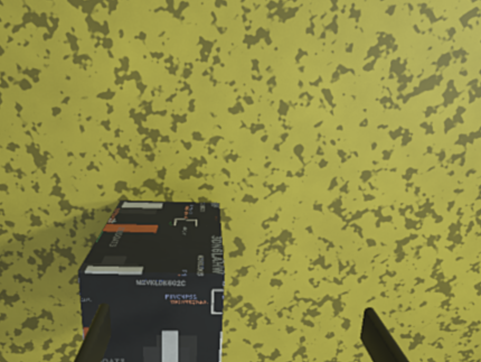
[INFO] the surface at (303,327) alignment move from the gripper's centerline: right: 2.9 inches, down: 5.0 inches
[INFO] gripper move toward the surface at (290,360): right: 2.5 inches, down: 6.4 inches, forward: 5.9 inches
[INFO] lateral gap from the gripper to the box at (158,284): left: 1.5 inches
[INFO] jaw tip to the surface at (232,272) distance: 6.4 inches
